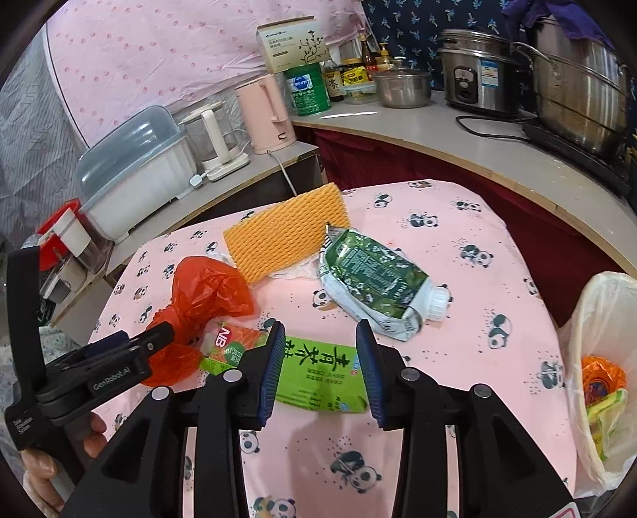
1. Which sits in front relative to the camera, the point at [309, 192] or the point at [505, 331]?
point at [505, 331]
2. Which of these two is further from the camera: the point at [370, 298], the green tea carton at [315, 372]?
point at [370, 298]
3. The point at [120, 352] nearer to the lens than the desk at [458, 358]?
yes
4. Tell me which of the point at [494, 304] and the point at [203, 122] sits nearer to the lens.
point at [494, 304]
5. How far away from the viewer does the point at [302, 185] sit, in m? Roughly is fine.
0.69
